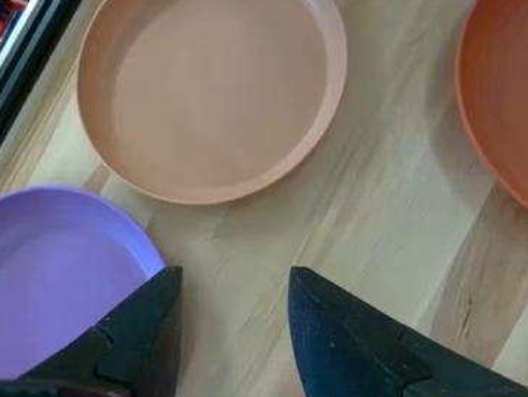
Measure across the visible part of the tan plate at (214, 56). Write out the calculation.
True size ≈ 18.6 cm
Edge pixels: (79, 71), (345, 71)
Apparent size = 345 − 79 = 266 px
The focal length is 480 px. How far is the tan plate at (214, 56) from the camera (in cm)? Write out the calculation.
Distance from the camera = focal length × true size / apparent size = 480 × 18.6 / 266 = 33.6 cm
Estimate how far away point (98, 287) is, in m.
0.33
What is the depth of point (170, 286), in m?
0.09
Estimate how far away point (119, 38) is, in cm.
35.2
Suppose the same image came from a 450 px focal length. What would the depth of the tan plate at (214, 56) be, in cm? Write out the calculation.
Distance from the camera = focal length × true size / apparent size = 450 × 18.6 / 266 = 31.5 cm
